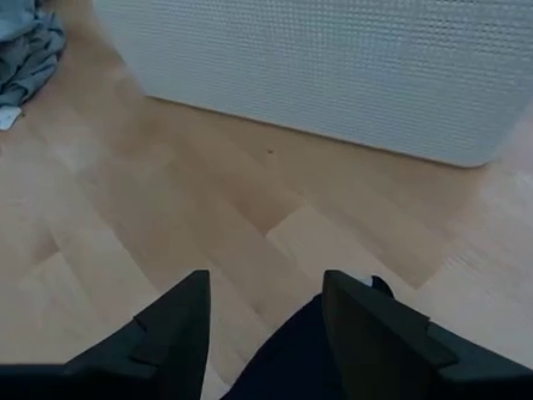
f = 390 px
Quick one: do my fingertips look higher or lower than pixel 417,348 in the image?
Higher.
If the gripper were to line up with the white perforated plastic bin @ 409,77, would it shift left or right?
Right.
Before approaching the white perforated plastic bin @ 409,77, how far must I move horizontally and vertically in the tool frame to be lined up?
10.1 cm right, 5.3 cm up.
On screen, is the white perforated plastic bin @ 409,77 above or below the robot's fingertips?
Above.
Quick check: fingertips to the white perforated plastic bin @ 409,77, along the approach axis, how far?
About 16.0 cm.
